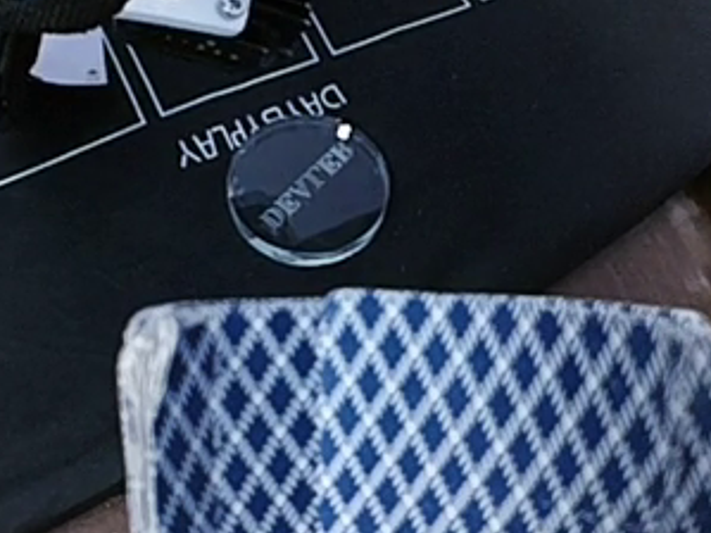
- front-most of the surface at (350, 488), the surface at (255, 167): surface at (350, 488)
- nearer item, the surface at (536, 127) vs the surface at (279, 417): surface at (279, 417)
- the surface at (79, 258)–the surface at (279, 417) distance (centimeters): 23
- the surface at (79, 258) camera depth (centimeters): 28
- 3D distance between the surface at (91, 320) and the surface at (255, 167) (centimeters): 8
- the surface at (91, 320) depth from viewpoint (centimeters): 27
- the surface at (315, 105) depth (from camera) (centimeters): 32
